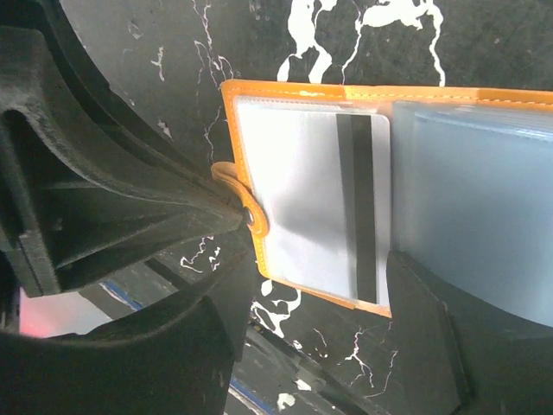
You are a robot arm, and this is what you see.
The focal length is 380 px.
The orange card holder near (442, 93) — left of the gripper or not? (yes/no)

no

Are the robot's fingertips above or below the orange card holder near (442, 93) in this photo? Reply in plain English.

In the photo, the robot's fingertips are below the orange card holder near (442, 93).

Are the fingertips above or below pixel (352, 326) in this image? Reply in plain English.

The fingertips appear above pixel (352, 326) in the image.

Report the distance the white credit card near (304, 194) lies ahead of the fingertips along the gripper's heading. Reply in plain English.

The approach-axis offset between the TCP and the white credit card near (304, 194) is 2.5 cm.

